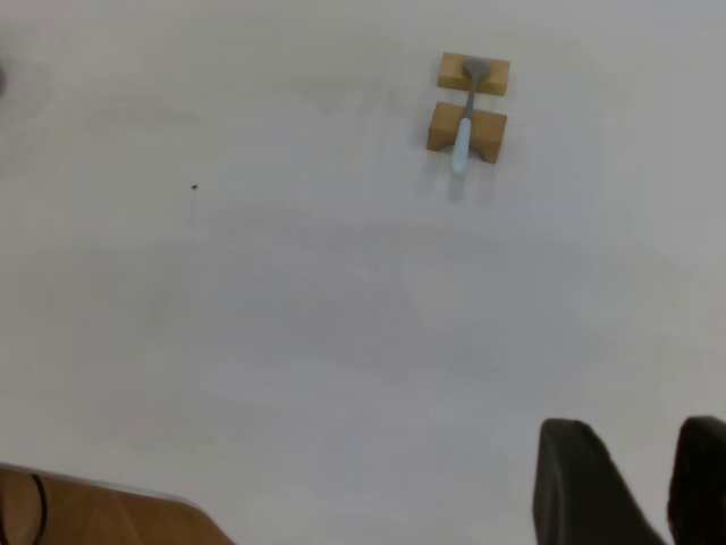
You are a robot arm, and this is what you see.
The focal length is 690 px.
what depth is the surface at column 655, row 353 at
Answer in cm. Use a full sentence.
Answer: The surface at column 655, row 353 sits 48.9 centimetres from the camera.
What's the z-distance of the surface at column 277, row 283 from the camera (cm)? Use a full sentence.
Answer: In this image, the depth of the surface at column 277, row 283 is roughly 51.8 centimetres.
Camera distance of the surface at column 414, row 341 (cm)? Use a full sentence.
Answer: The camera sees the surface at column 414, row 341 at a depth of 49.4 centimetres.
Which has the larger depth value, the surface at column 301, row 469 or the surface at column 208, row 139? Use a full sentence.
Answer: Of the surface at column 301, row 469 and the surface at column 208, row 139, the one sitting further away is the surface at column 208, row 139.
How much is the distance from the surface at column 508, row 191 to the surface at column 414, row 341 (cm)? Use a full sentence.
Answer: In the real scene, the surface at column 508, row 191 and the surface at column 414, row 341 are separated by 15.6 centimetres, point to point.
